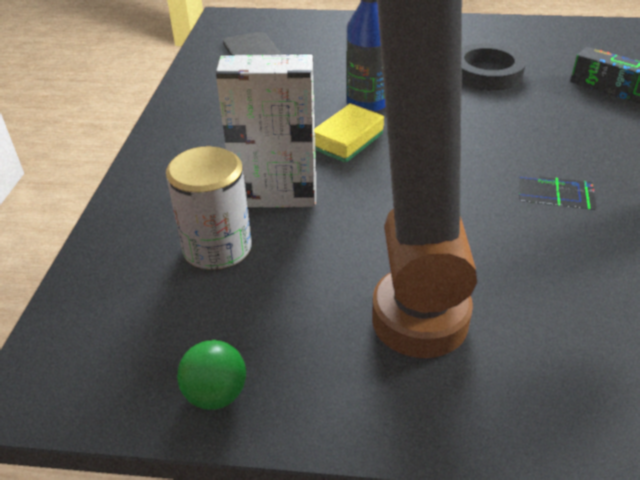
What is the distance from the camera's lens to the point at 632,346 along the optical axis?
1.951 ft

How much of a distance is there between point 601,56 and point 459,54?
617mm

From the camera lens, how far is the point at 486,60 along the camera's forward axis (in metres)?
1.022

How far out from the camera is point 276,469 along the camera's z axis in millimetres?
509

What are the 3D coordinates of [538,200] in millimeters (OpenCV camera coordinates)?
(256, -46, 757)

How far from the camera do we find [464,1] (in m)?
3.011

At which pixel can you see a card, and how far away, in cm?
(557, 191), 76.9 cm

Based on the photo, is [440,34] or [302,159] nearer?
[440,34]

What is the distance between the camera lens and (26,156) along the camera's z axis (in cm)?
210.4

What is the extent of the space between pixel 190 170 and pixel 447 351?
0.297m

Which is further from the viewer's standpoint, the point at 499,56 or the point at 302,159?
the point at 499,56

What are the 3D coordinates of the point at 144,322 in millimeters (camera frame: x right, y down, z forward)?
(-170, 80, 627)

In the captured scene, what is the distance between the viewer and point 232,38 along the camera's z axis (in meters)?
1.086

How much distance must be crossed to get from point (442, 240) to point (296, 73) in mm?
241

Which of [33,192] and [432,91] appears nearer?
[432,91]

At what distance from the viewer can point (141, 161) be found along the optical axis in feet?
2.731

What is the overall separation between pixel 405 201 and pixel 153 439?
0.282 m

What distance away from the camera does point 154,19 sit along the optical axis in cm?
291.5
